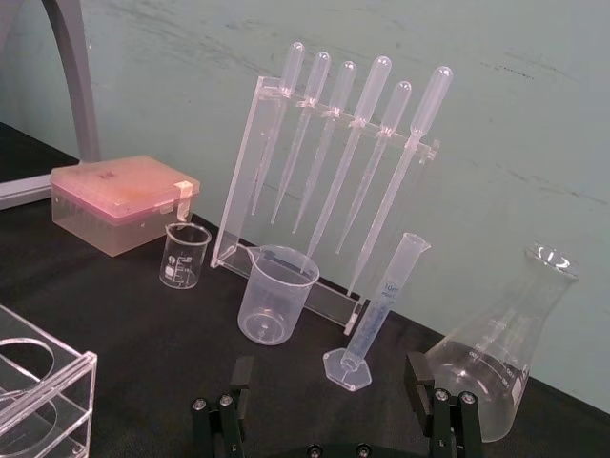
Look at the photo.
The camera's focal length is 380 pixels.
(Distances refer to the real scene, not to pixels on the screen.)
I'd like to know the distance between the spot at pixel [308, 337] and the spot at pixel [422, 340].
12.9 centimetres
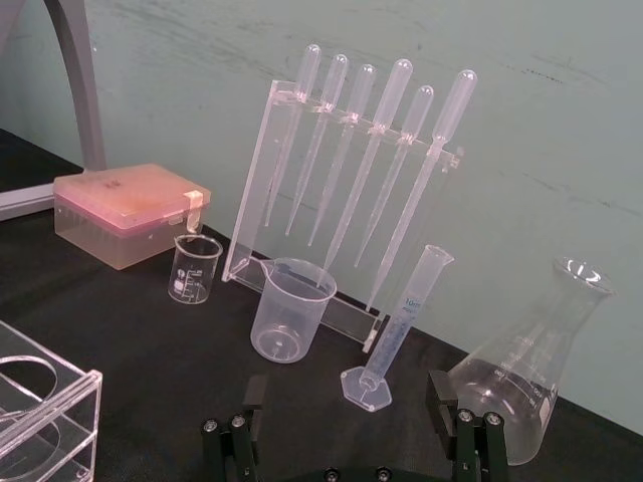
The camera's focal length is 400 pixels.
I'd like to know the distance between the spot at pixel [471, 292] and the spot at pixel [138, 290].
50.7 centimetres
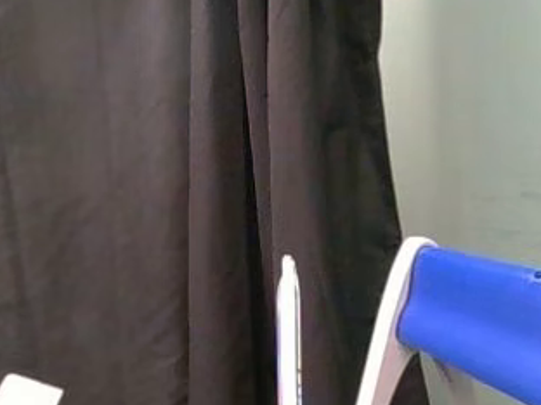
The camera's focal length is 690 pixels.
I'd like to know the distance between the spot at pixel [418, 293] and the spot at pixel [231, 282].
57.8 centimetres
